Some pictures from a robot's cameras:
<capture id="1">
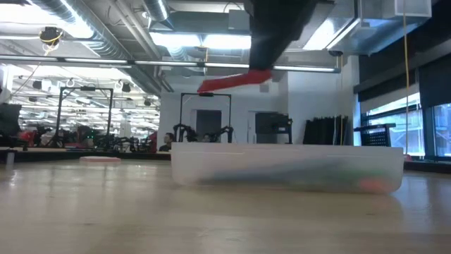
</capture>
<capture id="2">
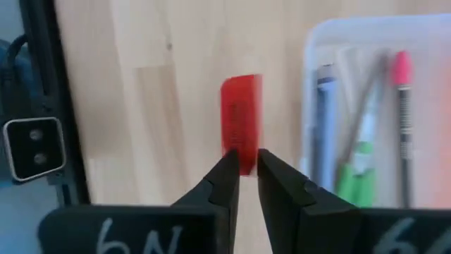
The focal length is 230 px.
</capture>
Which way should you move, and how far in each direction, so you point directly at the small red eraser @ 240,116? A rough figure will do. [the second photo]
left 0 cm, up 2 cm
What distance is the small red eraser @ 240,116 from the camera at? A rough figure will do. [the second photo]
around 11 cm
